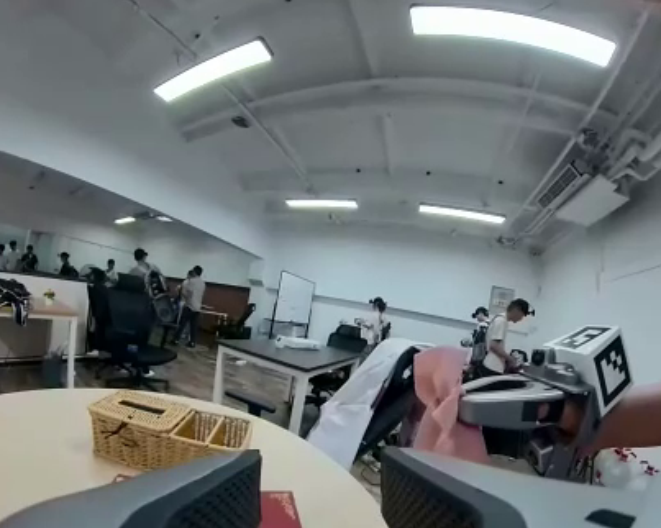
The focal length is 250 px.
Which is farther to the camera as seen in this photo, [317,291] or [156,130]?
[317,291]

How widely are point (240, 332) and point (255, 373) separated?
1.340 meters

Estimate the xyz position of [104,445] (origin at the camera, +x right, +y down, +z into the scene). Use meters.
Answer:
(-0.414, 0.297, 0.264)

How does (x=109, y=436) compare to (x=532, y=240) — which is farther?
(x=532, y=240)

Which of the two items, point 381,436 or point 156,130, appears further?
point 156,130

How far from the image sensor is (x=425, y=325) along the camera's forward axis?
4.286 m

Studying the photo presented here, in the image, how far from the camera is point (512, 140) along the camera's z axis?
2450 mm

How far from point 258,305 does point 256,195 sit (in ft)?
7.451

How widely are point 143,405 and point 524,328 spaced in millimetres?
5160

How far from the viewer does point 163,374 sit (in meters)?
2.405

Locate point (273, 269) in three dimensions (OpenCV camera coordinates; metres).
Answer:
(-1.247, 0.103, 5.373)

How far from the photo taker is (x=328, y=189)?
4.364 meters

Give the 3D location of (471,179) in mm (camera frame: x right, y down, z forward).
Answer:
(2059, -1326, 3495)

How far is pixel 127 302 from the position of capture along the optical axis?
1.944m

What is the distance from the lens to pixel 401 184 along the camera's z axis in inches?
155.84

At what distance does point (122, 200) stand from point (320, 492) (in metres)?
4.040

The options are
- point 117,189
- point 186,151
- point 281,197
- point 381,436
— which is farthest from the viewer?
point 281,197

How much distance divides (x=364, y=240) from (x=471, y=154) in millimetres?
2433

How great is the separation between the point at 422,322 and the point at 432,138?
297.3 cm

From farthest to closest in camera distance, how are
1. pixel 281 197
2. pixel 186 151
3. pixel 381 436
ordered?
pixel 281 197 → pixel 186 151 → pixel 381 436

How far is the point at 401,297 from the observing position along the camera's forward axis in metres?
4.517

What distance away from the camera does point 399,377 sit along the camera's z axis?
23.62 inches

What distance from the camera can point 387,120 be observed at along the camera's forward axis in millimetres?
2888
